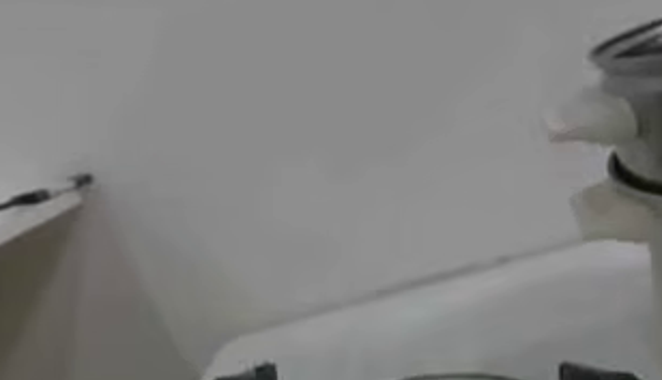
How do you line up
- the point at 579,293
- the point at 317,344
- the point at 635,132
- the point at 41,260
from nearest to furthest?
1. the point at 635,132
2. the point at 579,293
3. the point at 317,344
4. the point at 41,260

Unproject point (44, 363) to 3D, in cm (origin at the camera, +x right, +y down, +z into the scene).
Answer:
(-34.5, 21.1, 87.3)

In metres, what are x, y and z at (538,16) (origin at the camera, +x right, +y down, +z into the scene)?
(0.206, -0.171, 0.688)

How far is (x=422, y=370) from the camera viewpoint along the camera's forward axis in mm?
576

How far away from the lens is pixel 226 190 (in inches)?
30.83

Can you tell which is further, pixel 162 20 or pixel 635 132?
pixel 162 20

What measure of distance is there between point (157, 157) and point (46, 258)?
18.8 cm

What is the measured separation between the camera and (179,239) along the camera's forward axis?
806mm

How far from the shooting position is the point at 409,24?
710mm

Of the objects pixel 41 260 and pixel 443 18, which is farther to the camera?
pixel 41 260

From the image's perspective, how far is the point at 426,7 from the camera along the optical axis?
704mm

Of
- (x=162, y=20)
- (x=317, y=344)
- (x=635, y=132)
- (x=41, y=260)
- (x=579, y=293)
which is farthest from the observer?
(x=41, y=260)

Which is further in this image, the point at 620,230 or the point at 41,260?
the point at 41,260

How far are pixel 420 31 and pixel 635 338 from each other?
0.36m

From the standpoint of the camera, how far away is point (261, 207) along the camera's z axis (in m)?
0.78

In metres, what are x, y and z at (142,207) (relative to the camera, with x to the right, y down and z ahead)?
(-0.207, 0.020, 0.804)

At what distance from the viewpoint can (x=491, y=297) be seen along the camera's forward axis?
0.68 meters

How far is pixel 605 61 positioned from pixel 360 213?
1.370 ft

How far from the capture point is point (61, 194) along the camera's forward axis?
0.77 meters

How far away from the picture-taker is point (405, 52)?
0.72 metres

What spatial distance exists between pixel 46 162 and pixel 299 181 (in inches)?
11.28

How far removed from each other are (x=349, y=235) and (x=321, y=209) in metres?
0.04

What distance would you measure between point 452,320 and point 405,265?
0.13 meters
